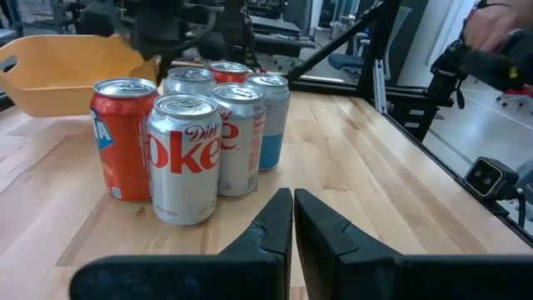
### Fill the blank with left or right so the sentence is incorrect for the camera view: 'The gripper is not to the ___ of the red can at (230, 71).'
Right

### If the soda can at (184, 121) and the red can at (230, 71) were lined up directly in front of the lens without changing how far each is from it, which would stay fully visible, the soda can at (184, 121) or the red can at (230, 71)?
The soda can

